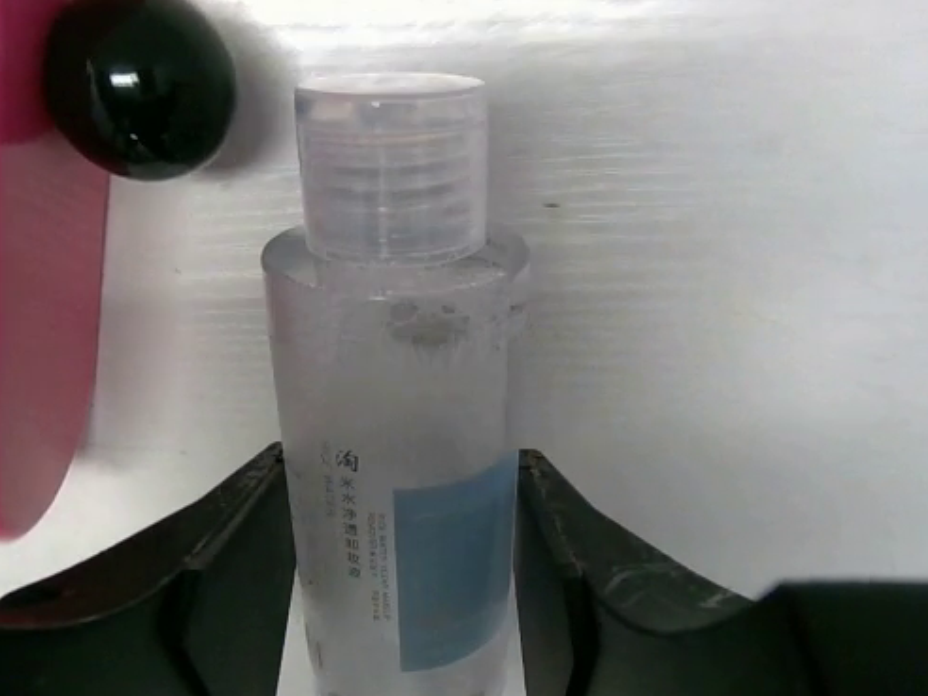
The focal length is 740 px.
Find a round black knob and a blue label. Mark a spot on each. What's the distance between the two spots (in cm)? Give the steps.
Round black knob: pixel (138, 70), depth ≈ 10.5 cm
Blue label: pixel (453, 532), depth ≈ 13.0 cm
Gap across the image ≈ 8.4 cm
Depth gap = 13.0 - 10.5 = 2.5 cm
Straight-line distance = √(gap across the image² + depth gap²) = √(8.4² + 2.5²) = 8.8 cm
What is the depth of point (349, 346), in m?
0.113
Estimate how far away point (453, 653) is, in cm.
14.1
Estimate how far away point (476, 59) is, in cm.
13.5
